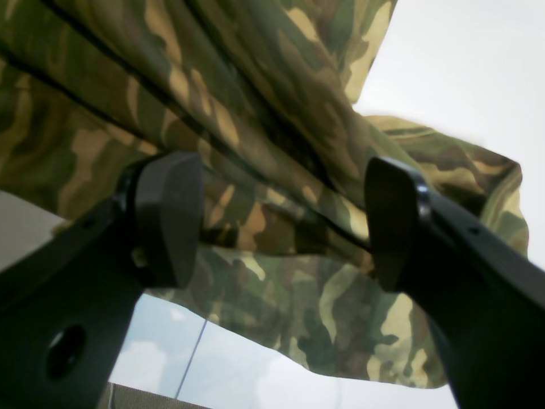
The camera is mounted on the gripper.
- sensor-to-point at [287, 367] distance: 22.1 centimetres
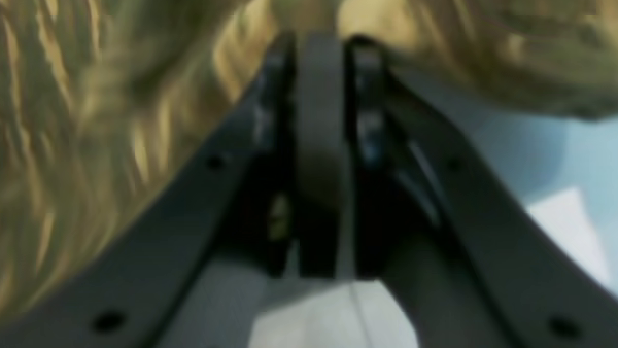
- sensor-to-point at [142, 252] distance: 6.9 centimetres
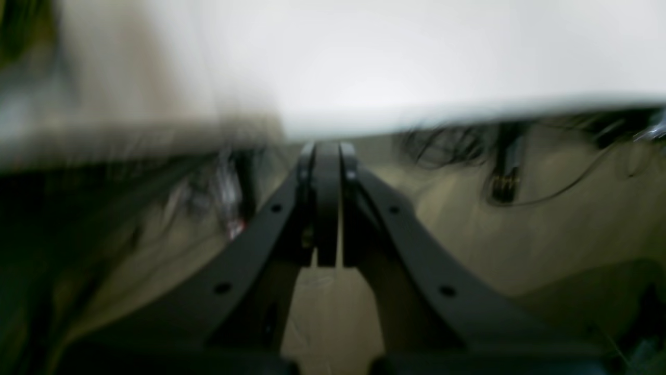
- sensor-to-point at [436, 275] distance: 5.9 centimetres
